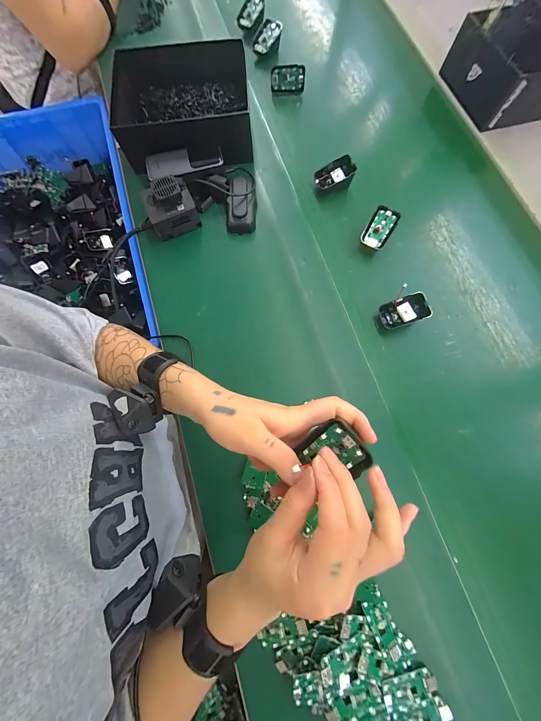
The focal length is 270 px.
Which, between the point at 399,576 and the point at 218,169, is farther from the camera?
the point at 218,169

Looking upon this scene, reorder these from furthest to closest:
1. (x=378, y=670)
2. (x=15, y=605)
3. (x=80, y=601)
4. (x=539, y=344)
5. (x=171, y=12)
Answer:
1. (x=171, y=12)
2. (x=539, y=344)
3. (x=378, y=670)
4. (x=80, y=601)
5. (x=15, y=605)

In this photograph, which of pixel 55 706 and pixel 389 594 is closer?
pixel 55 706

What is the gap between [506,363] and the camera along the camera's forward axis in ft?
1.385

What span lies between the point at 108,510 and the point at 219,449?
0.188 meters

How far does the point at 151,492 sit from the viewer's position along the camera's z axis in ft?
0.940

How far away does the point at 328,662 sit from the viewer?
299 mm

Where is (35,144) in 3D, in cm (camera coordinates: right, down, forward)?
(-57.6, -52.8, 65.7)

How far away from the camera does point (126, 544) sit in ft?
0.711

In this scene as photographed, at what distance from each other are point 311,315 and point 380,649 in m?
0.437

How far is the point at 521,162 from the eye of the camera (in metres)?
0.549

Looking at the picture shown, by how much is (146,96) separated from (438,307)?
682 mm

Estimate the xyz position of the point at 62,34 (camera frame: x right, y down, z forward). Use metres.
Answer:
(-0.413, -0.648, 0.534)

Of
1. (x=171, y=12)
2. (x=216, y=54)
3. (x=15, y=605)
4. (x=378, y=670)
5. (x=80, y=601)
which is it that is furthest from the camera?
(x=171, y=12)

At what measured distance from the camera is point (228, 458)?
38.7 cm

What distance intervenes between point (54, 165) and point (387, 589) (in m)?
1.118

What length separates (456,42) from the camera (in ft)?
1.783

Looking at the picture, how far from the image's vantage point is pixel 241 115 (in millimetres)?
438

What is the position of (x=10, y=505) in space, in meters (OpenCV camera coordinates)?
(-0.152, 0.085, 0.157)

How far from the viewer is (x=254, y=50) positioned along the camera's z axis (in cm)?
59.1

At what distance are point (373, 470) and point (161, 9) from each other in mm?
1071

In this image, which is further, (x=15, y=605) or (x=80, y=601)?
(x=80, y=601)

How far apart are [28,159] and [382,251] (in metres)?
0.880
